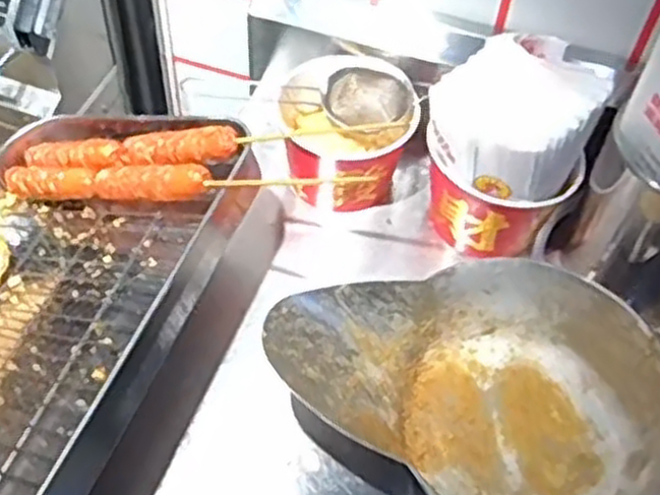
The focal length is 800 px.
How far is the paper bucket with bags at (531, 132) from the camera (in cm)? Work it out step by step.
Endpoints: (517, 33), (517, 255)
Physical span ~ 19.7 cm
Apparent span = 255 - 33 = 222 px
Depth = focal length * physical span / apparent span = 800 * 19.7 / 222 = 71.0 cm
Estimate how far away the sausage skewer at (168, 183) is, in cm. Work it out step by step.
Endpoints: (2, 181), (377, 181)
Physical span ~ 30.4 cm
Apparent span = 377 - 2 = 375 px
Depth = focal length * physical span / apparent span = 800 * 30.4 / 375 = 64.9 cm
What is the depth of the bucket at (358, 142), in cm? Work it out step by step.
Endpoints: (347, 55), (347, 212)
Physical span ~ 15.3 cm
Apparent span = 212 - 55 = 157 px
Depth = focal length * physical span / apparent span = 800 * 15.3 / 157 = 78.0 cm
